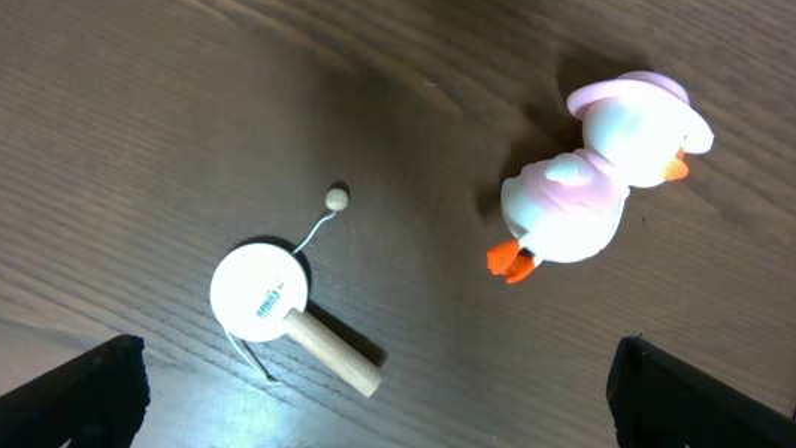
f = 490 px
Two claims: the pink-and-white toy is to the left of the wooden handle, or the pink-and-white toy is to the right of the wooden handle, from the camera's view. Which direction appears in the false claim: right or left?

Left

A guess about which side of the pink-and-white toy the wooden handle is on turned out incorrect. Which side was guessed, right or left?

Right

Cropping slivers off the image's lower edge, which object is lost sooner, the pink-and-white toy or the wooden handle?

The wooden handle

